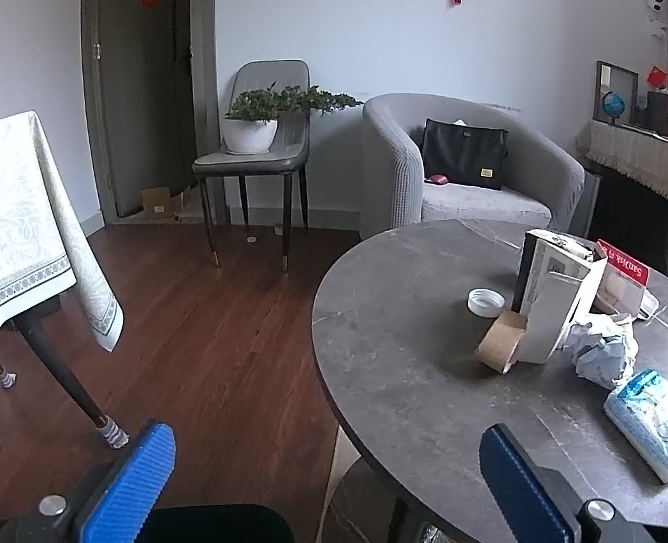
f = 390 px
Looking at the spot at (x=199, y=373) and the spot at (x=266, y=282), what sits nearer the lens is the spot at (x=199, y=373).
Between the spot at (x=278, y=446) and the spot at (x=162, y=91), the one closer to the camera is the spot at (x=278, y=446).
The depth of the spot at (x=408, y=514) is 24.6 centimetres.
Looking through the camera, the spot at (x=50, y=452) is about 68.5 centimetres away.
As the crow flies, the spot at (x=50, y=452) to the spot at (x=162, y=91) is 233.8 centimetres.
In the real scene, the spot at (x=266, y=282) and the spot at (x=6, y=477) are separated by 108.5 centimetres, point to point.
